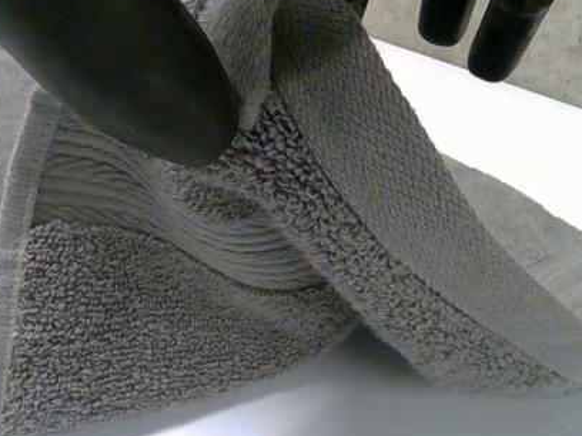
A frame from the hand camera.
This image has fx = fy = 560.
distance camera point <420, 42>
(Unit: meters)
The depth is 0.810m.
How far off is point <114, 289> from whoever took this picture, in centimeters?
The camera is 16.8cm from point <114, 289>.
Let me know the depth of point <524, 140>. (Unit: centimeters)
The depth is 54.6cm.
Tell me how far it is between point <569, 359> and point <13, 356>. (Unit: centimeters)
Best guess: 18.0cm.
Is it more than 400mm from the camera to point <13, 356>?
nope
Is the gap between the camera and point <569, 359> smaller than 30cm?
yep
